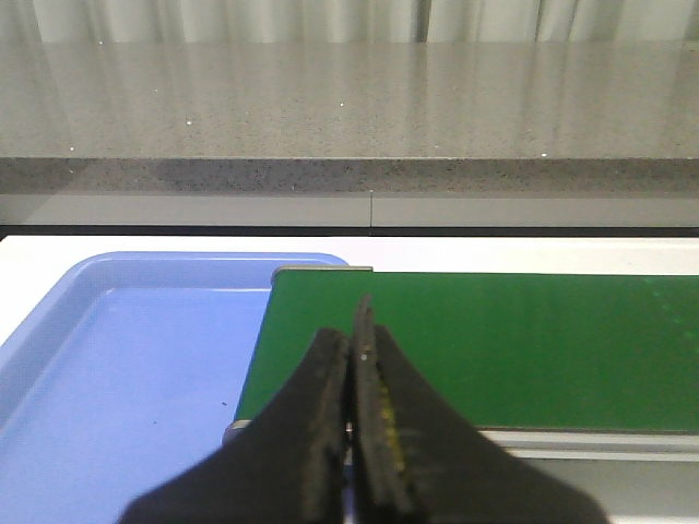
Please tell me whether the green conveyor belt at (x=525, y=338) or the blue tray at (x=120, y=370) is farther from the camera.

In this photo, of the green conveyor belt at (x=525, y=338) and the blue tray at (x=120, y=370), the more distant one is the blue tray.

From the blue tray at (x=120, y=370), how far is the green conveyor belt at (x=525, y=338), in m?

Measured point to point, the blue tray at (x=120, y=370) and the green conveyor belt at (x=525, y=338) are 0.301 meters apart.

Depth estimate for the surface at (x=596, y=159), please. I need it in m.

The surface at (x=596, y=159) lies at roughly 0.536 meters from the camera.

